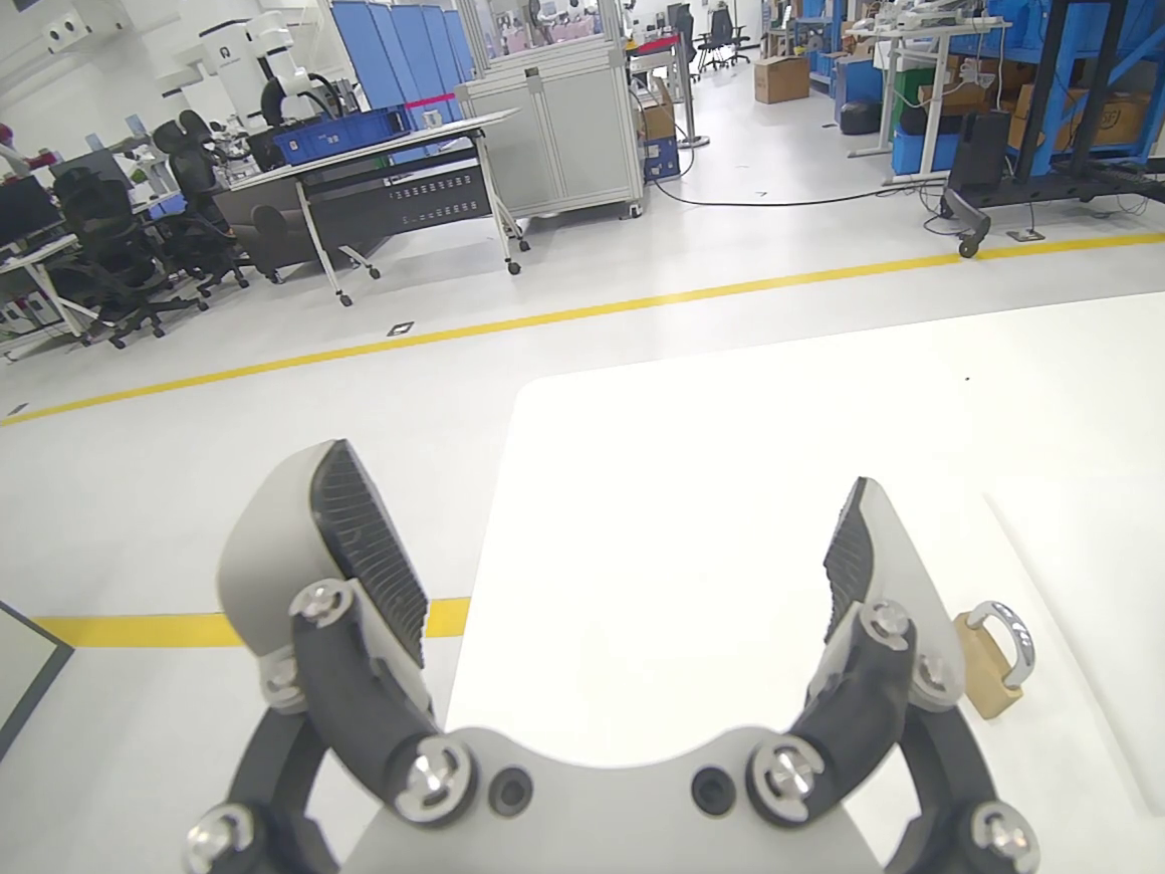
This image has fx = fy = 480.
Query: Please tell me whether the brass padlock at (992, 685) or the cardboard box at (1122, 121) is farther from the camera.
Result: The cardboard box
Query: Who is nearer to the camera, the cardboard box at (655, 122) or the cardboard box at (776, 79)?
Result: The cardboard box at (655, 122)
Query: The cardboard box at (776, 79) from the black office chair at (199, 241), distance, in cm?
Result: 524.2 centimetres
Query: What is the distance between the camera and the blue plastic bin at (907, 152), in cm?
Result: 260.5 centimetres
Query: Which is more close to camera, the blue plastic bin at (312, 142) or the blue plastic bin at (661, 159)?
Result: The blue plastic bin at (312, 142)
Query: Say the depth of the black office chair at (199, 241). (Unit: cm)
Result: 312.8 centimetres
